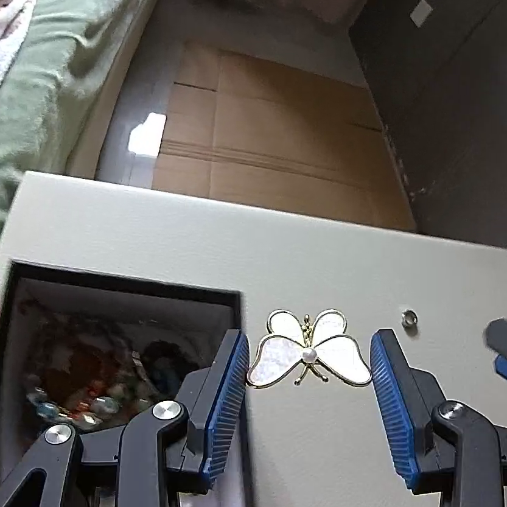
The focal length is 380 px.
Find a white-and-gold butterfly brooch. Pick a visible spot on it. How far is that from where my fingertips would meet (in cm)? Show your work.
Where the fingertips would meet: at (307, 339), depth ≈ 13.1 cm
White-and-gold butterfly brooch: at (319, 342), depth ≈ 12.2 cm
Forward = object depth - fingertip depth = 12.2 - 13.1 = -0.9 cm
Right of the fingertips ≈ 0.4 cm
Down from the fingertips ≈ -0.1 cm
Total distance = sqrt(forward^2 + right^2 + down^2) = sqrt((-0.9)^2 + 0.4^2 + (-0.1)^2) = 1.0 cm
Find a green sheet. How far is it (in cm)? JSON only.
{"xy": [48, 87], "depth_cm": 25.1}
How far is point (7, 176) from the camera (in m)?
0.198
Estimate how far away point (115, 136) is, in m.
0.754
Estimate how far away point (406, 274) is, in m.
0.284
